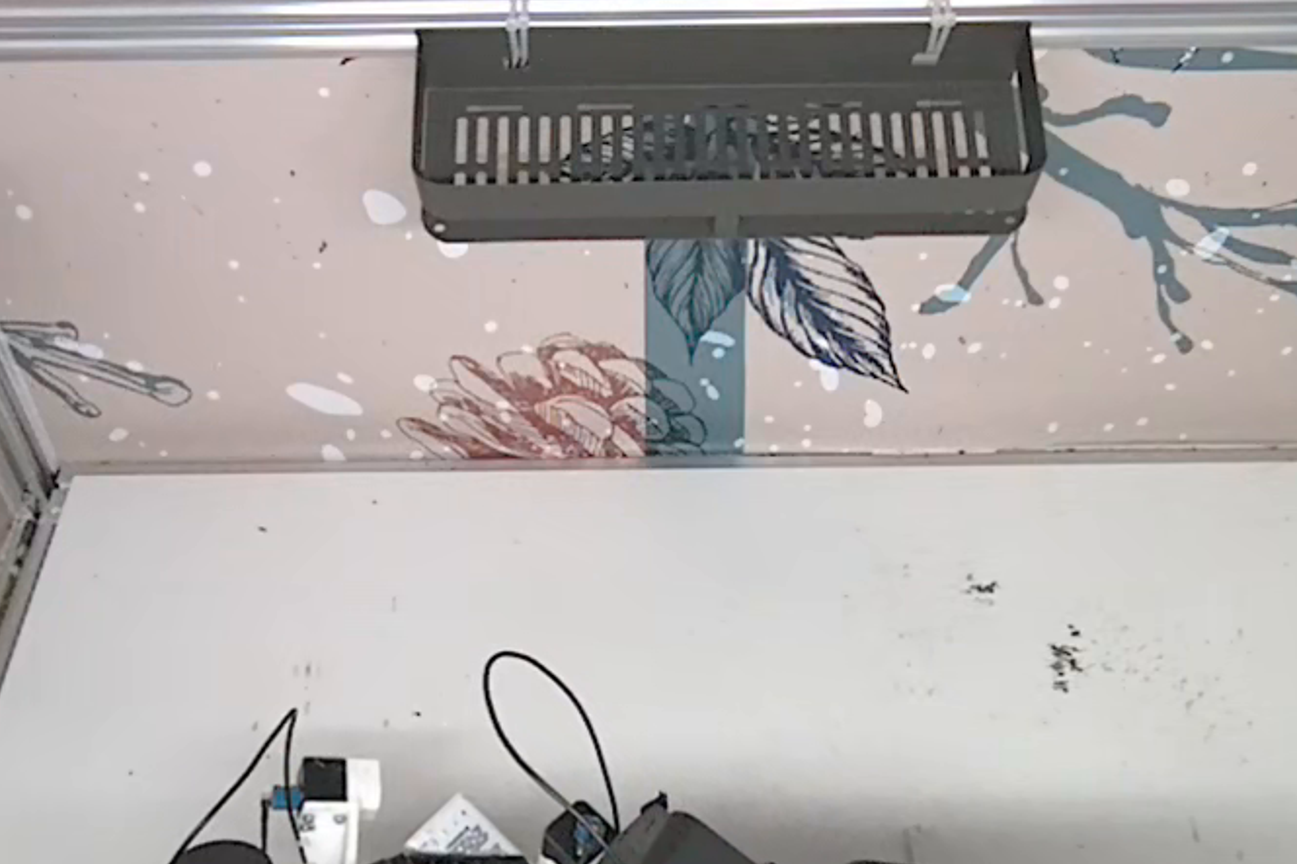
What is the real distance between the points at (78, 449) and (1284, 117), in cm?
103.8
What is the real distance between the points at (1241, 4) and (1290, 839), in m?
0.571
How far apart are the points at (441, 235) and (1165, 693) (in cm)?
63.7
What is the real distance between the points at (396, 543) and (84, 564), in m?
0.265
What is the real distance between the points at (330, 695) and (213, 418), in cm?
31.9
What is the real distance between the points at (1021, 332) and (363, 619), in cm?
60.6
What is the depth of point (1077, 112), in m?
1.050
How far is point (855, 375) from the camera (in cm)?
124.5
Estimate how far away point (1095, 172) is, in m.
1.087
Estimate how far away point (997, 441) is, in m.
1.272
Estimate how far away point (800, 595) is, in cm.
115.9
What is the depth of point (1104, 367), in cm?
122.4
